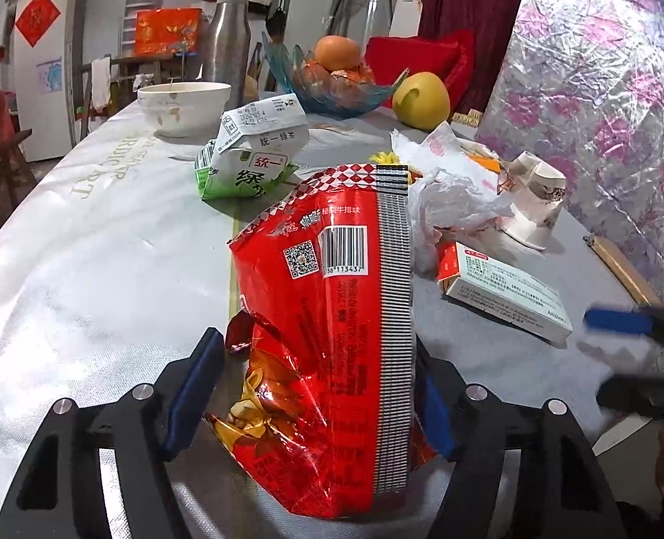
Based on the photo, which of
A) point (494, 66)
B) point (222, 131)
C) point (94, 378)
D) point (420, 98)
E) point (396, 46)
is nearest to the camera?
point (94, 378)

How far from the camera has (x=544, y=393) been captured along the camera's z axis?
136 millimetres

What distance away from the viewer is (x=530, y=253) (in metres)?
0.262

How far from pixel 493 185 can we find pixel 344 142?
0.201 metres

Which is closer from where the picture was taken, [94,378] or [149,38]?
[94,378]

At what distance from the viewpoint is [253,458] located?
0.254 ft

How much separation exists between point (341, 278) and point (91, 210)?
205 mm

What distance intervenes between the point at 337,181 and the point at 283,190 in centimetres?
15.8

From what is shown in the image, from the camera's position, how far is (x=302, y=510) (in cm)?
6.8

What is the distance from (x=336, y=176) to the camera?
91 mm

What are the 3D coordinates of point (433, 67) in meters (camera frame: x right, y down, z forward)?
(0.361, -0.677, 0.808)

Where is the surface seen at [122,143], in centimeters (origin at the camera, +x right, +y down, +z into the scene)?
(-24.0, -14.4, 26.1)

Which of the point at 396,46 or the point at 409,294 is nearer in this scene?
the point at 409,294

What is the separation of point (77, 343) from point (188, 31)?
2124mm

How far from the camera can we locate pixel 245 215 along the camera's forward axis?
20.1cm

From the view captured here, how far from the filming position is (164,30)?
122.1 cm

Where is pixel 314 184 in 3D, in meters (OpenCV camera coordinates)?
(-0.005, -0.027, 0.094)

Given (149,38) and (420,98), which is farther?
(149,38)

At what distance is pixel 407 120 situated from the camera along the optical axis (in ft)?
1.856

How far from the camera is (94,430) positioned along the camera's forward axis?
50mm

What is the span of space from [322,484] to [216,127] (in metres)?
0.386

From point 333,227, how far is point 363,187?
16 mm

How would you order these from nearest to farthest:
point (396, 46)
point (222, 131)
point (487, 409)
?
point (487, 409), point (222, 131), point (396, 46)
